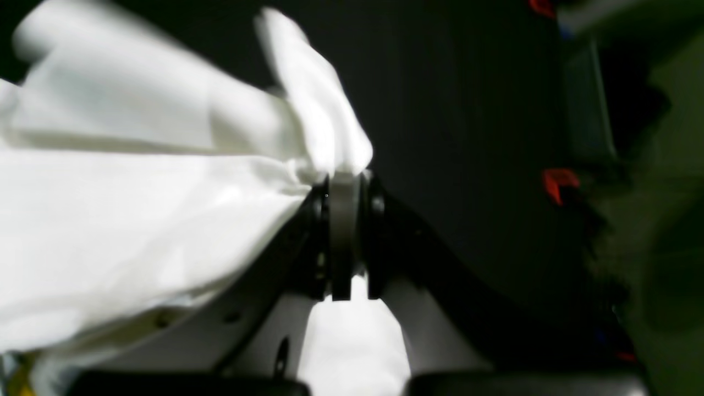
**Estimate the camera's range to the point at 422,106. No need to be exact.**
The camera is 12 in from the point at 422,106.

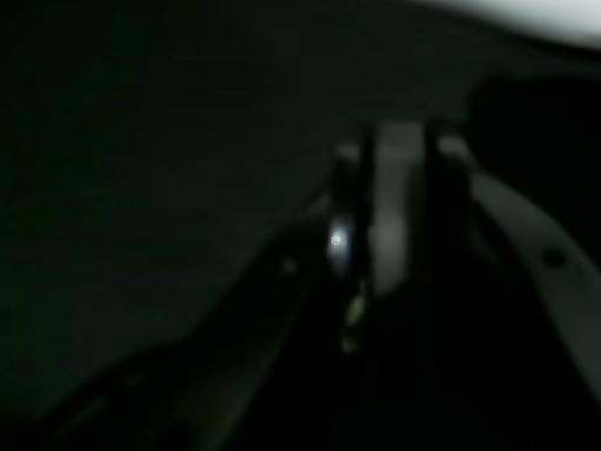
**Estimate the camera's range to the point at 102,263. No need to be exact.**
The camera is 6 in from the point at 102,263.

